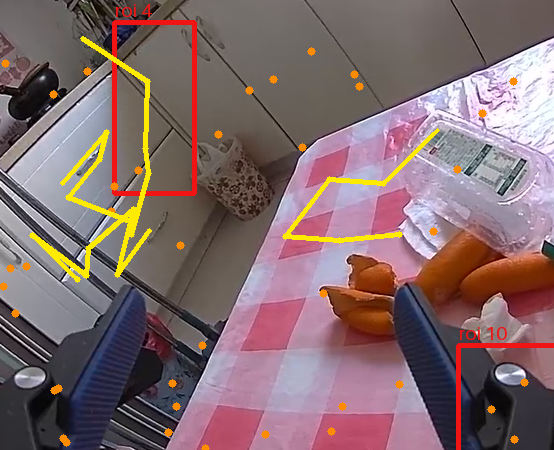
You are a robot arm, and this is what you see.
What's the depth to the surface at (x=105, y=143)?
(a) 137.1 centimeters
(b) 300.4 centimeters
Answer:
a
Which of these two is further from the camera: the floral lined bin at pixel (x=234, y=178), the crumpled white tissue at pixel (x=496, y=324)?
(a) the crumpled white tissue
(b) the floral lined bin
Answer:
b
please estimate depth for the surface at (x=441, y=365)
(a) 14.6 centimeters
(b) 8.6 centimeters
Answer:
b
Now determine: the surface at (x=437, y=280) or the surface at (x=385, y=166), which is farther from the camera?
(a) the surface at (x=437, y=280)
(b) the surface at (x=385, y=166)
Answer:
b
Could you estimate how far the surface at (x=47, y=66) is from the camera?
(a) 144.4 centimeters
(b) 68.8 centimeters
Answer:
a
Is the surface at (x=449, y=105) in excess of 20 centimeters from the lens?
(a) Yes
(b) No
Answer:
a
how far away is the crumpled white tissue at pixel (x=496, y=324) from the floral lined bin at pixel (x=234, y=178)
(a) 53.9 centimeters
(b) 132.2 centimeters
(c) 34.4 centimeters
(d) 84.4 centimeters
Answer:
b
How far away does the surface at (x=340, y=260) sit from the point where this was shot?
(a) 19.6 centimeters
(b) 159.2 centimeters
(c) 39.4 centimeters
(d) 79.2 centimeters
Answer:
c
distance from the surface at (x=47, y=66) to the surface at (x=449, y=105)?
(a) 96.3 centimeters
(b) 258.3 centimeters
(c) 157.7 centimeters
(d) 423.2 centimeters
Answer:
c
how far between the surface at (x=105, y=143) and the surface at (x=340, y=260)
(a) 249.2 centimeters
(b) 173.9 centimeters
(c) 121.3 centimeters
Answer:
c
